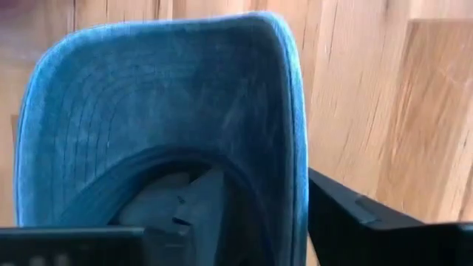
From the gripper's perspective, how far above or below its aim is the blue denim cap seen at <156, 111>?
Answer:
up: 1.9 centimetres
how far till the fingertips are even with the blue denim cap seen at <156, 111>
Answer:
roughly 3.8 centimetres
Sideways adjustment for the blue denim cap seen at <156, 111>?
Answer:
left: 5.9 centimetres
